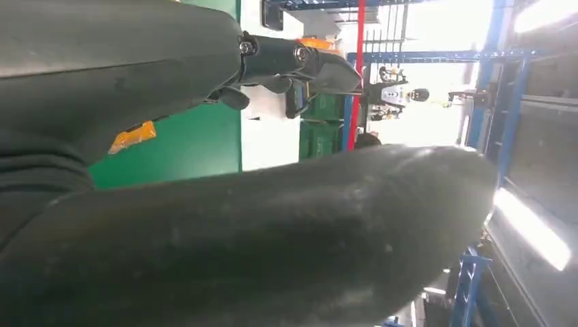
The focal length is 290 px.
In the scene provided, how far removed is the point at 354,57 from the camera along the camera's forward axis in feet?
7.43
